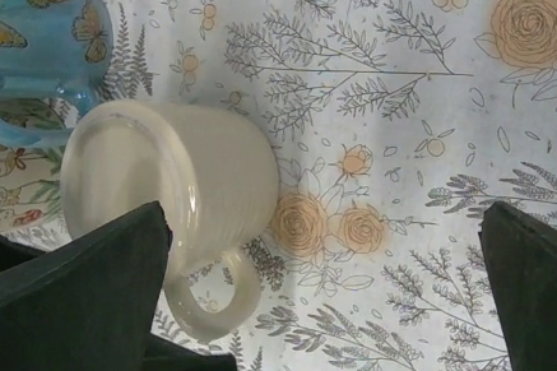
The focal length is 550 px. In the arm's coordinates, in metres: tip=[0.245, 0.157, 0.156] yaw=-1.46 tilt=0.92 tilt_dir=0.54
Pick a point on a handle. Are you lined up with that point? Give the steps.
Handle: at (207, 324)
Spot straight below the gripper: (468, 163)
Offset right in the image: about -0.134 m
Offset up in the image: about -0.093 m
Image right, in the arm's axes = (cos(yaw), sin(yaw)) = (cos(-1.46), sin(-1.46)) = (0.111, -0.994)
Image up, in the arm's axes = (-sin(yaw), cos(yaw)) = (0.994, 0.111)
Move = offset right * image right + offset up * image up = -0.134 * (0.111, -0.994) + (-0.093) * (0.994, 0.111) = (-0.107, 0.123) m
Goal = tip + move = (0.245, 0.157) + (-0.107, 0.123) = (0.138, 0.280) m
Length of the move = sqrt((-0.107)^2 + 0.123^2) = 0.163 m
Lined up (within 0.02 m)? 0.163 >= 0.02, so no
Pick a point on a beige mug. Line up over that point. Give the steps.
Beige mug: at (18, 170)
Spot straight below the gripper: (468, 163)
Offset right in the image: about -0.300 m
Offset up in the image: about -0.013 m
Image right, in the arm's axes = (cos(yaw), sin(yaw)) = (cos(-1.46), sin(-1.46)) = (0.111, -0.994)
Image up, in the arm's axes = (-sin(yaw), cos(yaw)) = (0.994, 0.111)
Move = offset right * image right + offset up * image up = -0.300 * (0.111, -0.994) + (-0.013) * (0.994, 0.111) = (-0.046, 0.297) m
Goal = tip + move = (0.245, 0.157) + (-0.046, 0.297) = (0.199, 0.454) m
Length of the move = sqrt((-0.046)^2 + 0.297^2) = 0.301 m
Lined up before the move (within 0.02 m)? 0.301 >= 0.02, so no
